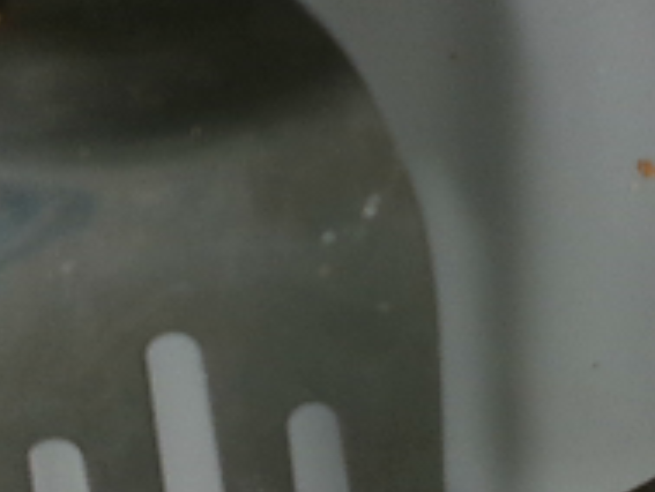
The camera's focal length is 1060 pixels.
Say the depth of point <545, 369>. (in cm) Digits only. 14.4
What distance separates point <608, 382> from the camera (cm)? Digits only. 14.5
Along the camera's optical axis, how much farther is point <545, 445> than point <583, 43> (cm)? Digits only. 2.6
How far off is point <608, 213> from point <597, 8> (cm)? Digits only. 2.6
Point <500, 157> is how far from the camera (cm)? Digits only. 13.0
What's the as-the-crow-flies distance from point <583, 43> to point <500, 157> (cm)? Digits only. 1.7
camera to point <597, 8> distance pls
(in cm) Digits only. 12.2
